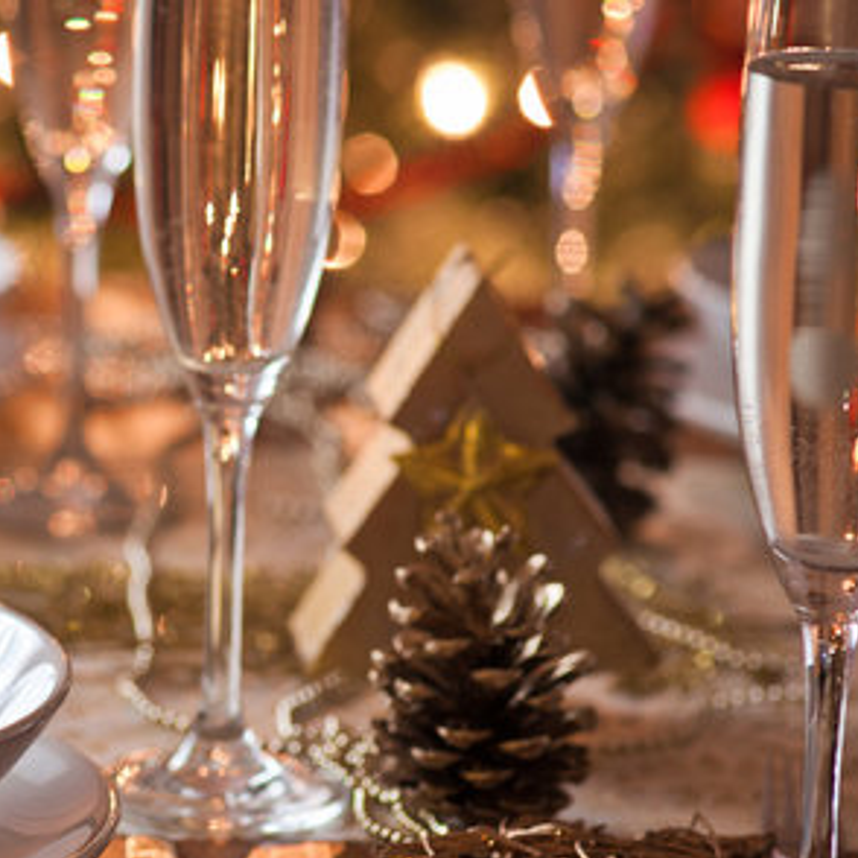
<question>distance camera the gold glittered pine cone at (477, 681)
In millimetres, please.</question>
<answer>About 834mm</answer>
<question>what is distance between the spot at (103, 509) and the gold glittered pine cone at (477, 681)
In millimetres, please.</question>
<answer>About 285mm</answer>
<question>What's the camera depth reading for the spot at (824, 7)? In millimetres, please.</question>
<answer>About 672mm</answer>
